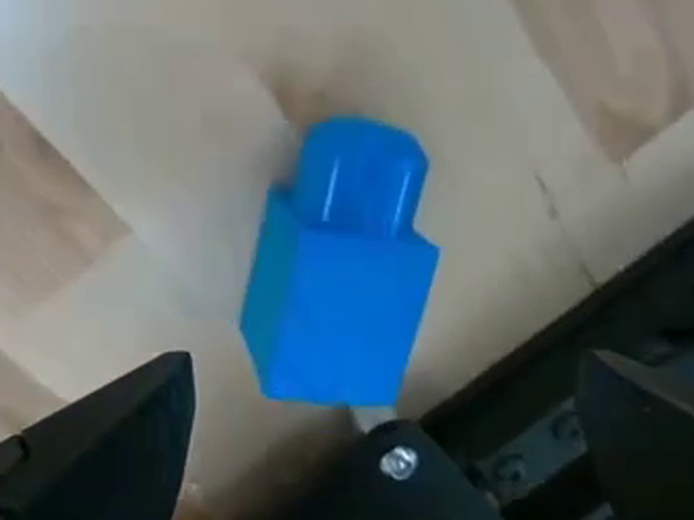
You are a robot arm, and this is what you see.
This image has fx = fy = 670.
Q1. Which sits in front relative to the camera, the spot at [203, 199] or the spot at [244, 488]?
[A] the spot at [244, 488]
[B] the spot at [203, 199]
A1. B

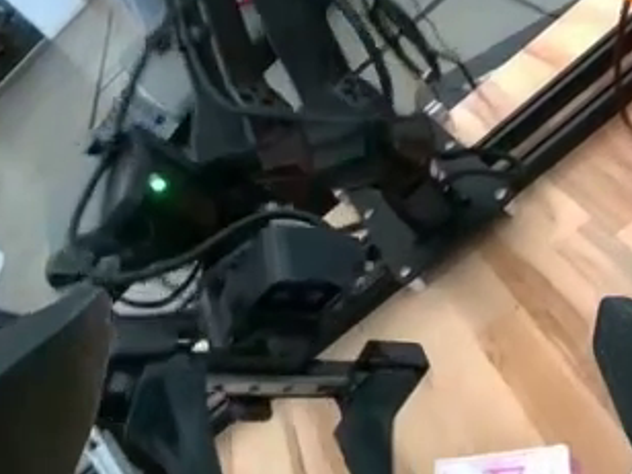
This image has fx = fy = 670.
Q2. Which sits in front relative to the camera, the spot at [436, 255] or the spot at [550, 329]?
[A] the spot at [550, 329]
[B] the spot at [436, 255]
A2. A

